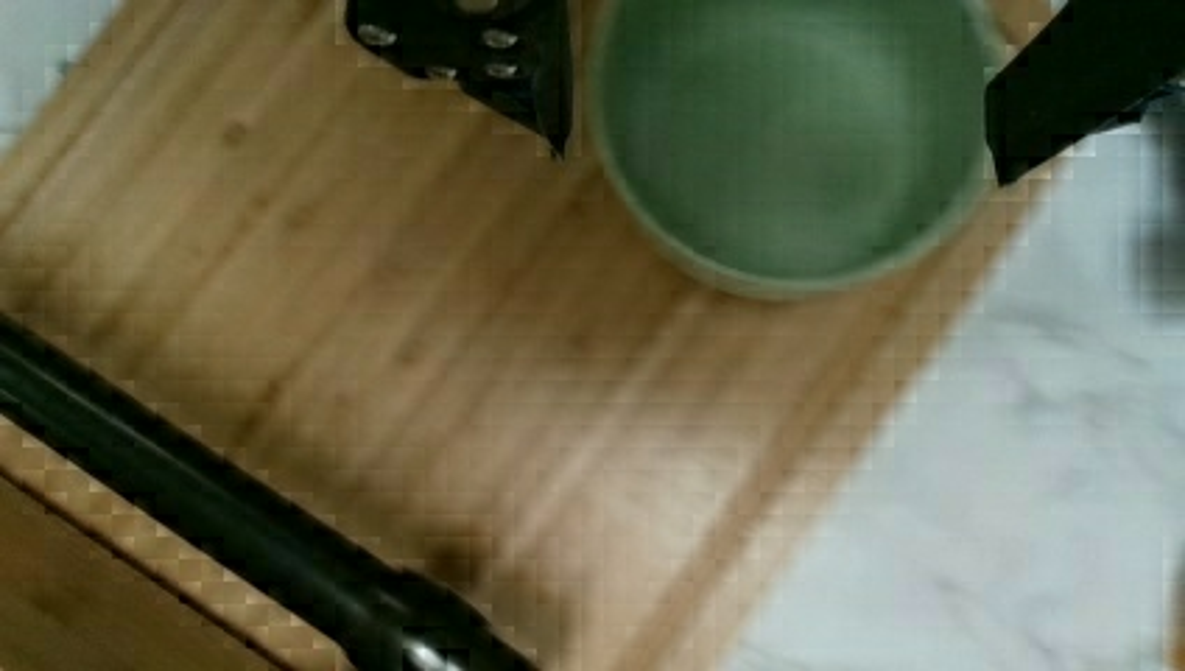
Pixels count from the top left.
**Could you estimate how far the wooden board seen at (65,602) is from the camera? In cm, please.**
24.0

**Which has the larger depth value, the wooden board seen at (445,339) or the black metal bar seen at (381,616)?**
wooden board

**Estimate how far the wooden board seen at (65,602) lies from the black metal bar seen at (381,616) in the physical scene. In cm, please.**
10.0

